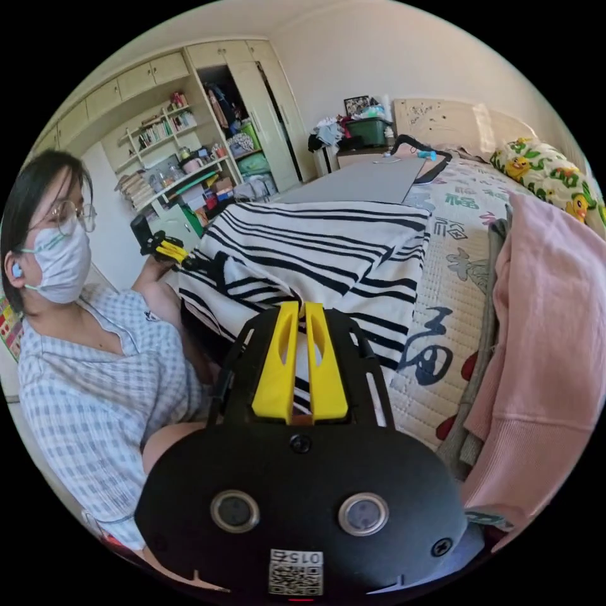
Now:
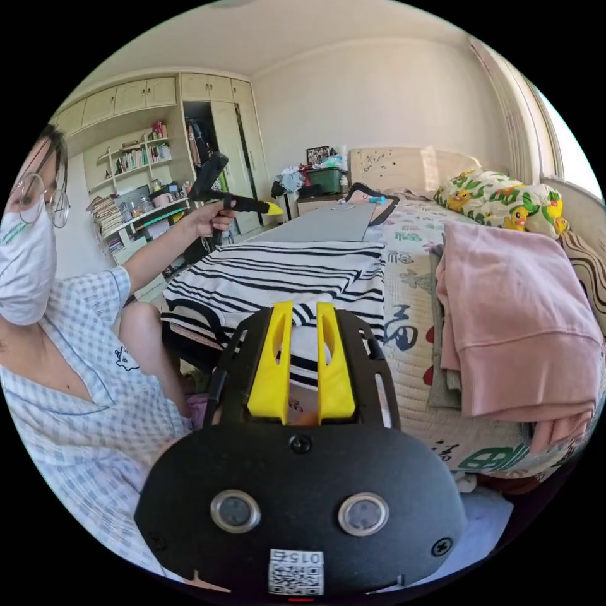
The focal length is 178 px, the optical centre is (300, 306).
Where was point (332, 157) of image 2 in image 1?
[374, 107]
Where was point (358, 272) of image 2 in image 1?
[389, 249]
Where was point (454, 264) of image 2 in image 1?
[524, 259]
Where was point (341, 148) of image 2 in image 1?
[382, 98]
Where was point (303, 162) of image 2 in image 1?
[342, 113]
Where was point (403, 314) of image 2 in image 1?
[439, 324]
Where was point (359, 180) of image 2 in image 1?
[406, 132]
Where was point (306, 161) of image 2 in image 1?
[344, 112]
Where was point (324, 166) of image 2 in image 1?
[364, 116]
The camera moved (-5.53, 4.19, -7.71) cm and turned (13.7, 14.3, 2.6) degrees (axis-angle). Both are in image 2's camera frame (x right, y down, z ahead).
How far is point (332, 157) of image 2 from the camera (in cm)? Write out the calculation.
Same point in image 1: (374, 107)
Lens distortion: too large to triangulate
Depth by eye ≈ 179.6 cm
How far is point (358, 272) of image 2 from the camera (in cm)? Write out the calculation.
Same point in image 1: (389, 249)
Lens distortion: too large to triangulate
Depth by eye ≈ 32.5 cm
